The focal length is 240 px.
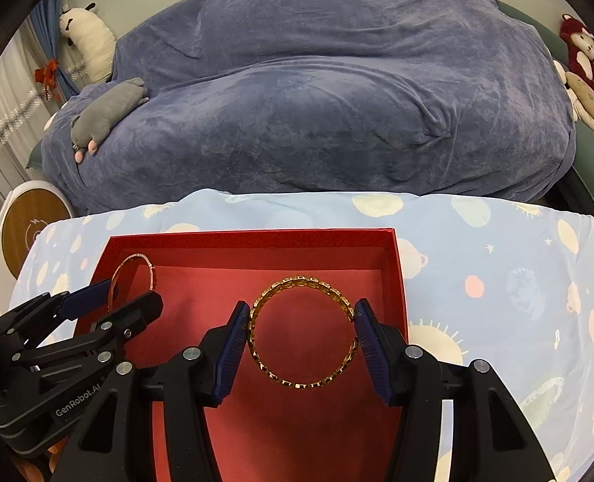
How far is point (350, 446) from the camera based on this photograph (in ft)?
0.343

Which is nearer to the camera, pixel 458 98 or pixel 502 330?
pixel 502 330

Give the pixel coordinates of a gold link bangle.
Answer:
[259, 351]

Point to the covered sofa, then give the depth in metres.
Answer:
[321, 102], 0.517 metres

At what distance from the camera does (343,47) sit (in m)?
0.651

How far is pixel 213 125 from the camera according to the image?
1.875 ft

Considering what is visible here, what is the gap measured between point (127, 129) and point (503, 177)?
1303 mm

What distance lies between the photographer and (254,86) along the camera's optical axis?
0.579 m

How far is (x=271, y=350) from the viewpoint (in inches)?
5.95

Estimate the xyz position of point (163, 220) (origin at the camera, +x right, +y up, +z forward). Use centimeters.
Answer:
(-15.1, 2.4, 24.3)

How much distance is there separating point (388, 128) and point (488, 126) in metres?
0.302

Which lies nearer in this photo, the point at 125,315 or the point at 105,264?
the point at 125,315

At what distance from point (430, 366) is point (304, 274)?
0.123 meters

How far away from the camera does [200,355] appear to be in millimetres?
70

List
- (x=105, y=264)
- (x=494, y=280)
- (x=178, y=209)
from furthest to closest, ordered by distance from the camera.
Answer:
(x=178, y=209), (x=105, y=264), (x=494, y=280)

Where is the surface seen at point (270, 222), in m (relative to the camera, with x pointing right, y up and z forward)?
(-0.023, 0.017, 0.211)

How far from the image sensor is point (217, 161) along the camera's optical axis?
63.8 cm

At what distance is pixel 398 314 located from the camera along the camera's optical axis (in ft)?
0.371

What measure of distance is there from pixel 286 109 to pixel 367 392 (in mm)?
593
